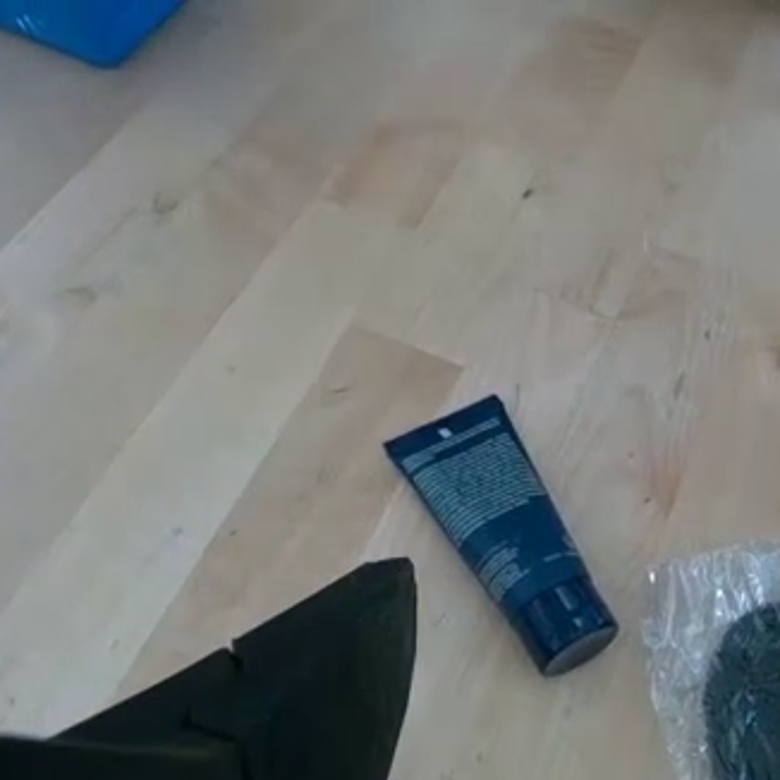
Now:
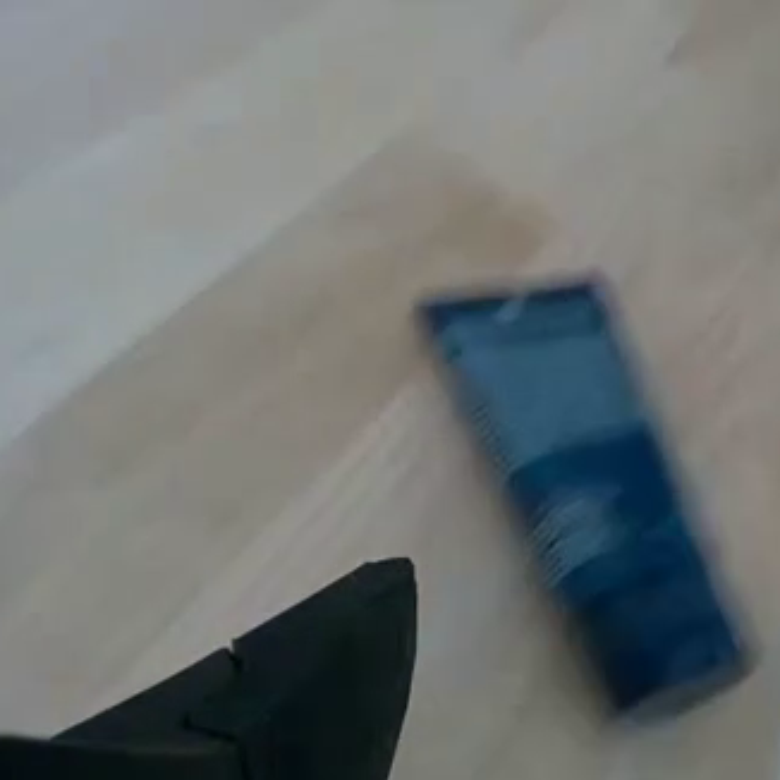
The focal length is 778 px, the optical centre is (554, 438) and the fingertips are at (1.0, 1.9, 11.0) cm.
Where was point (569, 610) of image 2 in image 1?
[510, 615]
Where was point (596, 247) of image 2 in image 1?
[491, 371]
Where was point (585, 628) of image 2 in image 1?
[519, 626]
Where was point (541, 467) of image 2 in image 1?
[478, 535]
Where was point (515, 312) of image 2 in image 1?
[449, 428]
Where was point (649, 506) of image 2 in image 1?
[545, 540]
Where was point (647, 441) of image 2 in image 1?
[543, 499]
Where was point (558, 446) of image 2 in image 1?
[486, 518]
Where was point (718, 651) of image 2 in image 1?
[597, 624]
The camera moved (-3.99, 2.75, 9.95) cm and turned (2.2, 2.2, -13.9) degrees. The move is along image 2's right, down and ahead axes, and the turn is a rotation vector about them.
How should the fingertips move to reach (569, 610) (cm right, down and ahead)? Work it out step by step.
In image 1: (510, 615)
Lens distortion: small
Without the rotation = (510, 615) rotated by (-2.2, -2.2, 13.9) degrees = (434, 628)
Disparity in x = 434 - 569 = -135 px
Pixels from centre = 434 - 554 = -120 px
Depth = (focal length * move right - pixels from centre * move ahead) / disparity = (778 * (-3.99) - (-120) * 9.95) / (-135) = (-3104.22 - (-1194)) / (-135) = -1910.22 / (-135) = 14.1 cm
Right of the camera = (x - centre x) * depth / focal length = (569 - 554) * 14.1 / 778 = 0.3 cm
Down from the camera = (y - centre y) * depth / focal length = (610 - 438) * 14.1 / 778 = 3.1 cm
Offset = (right, down, depth) - fingertips = (0.3, 3.1, 14.1) - (1.0, 1.9, 11.0) = (-0.7, 1.2, 3.1) cm
Would closing now pinch that exact spot? no
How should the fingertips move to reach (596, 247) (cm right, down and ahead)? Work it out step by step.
In image 1: (491, 371)
Lens distortion: small
Without the rotation = (491, 371) rotated by (-2.2, -2.2, 13.9) degrees = (476, 384)
Disparity in y = 384 - 247 = 137 px
Pixels from centre = 384 - 438 = -54 px
Depth = (focal length * move down - pixels from centre * move ahead) / disparity = (778 * 2.75 - (-54) * 9.95) / 137 = (2139.5 - (-537.3)) / 137 = 2676.8 / 137 = 19.5 cm
Right of the camera = (x - centre x) * depth / focal length = (596 - 554) * 19.5 / 778 = 1.1 cm
Down from the camera = (y - centre y) * depth / focal length = (247 - 438) * 19.5 / 778 = -4.8 cm
Offset = (right, down, depth) - fingertips = (1.1, -4.8, 19.5) - (1.0, 1.9, 11.0) = (0.1, -6.7, 8.5) cm
Would closing now pinch that exact spot? no
